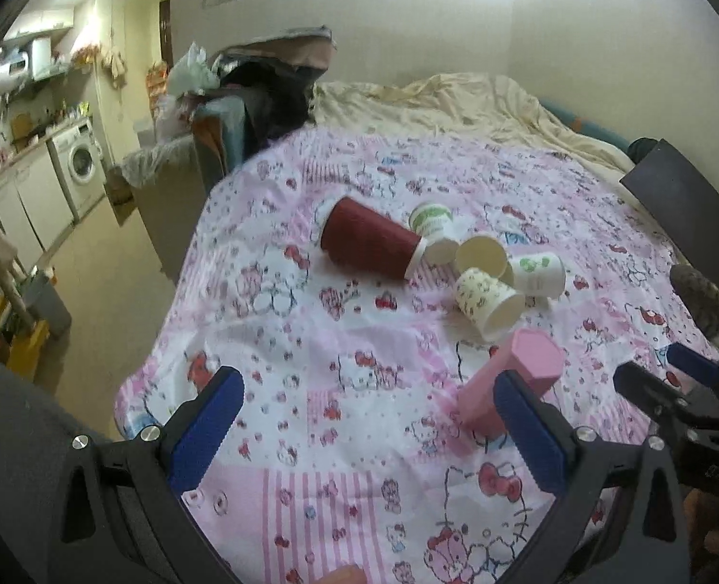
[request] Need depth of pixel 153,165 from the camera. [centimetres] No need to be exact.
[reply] 61 cm
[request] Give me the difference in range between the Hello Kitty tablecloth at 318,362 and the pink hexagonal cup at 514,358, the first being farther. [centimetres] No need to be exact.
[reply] 11 cm
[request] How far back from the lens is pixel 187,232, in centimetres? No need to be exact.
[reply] 80 cm
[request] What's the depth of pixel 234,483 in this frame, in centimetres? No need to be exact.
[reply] 17 cm
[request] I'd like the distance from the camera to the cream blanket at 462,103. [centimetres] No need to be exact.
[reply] 122 cm
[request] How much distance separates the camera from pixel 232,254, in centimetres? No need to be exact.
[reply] 40 cm
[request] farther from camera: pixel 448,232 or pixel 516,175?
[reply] Pixel 516,175
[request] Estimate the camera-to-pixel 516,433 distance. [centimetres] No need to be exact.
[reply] 8 cm
